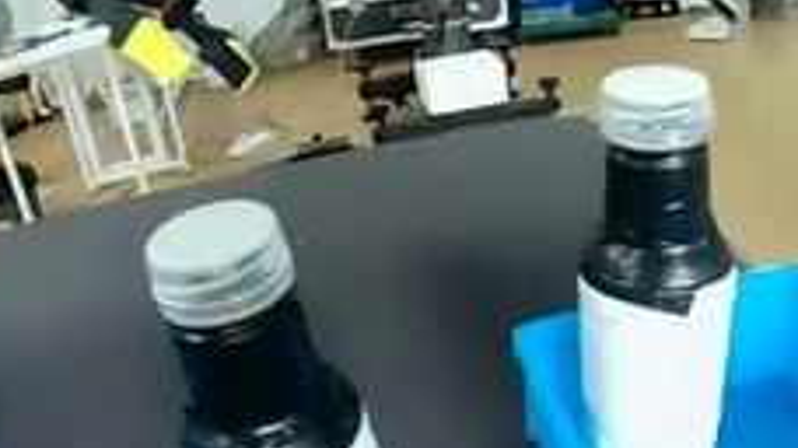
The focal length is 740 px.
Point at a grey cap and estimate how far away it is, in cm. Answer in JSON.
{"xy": [222, 264], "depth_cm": 18.7}
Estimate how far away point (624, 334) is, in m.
0.28
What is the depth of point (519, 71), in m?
3.40
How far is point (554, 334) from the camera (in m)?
0.35
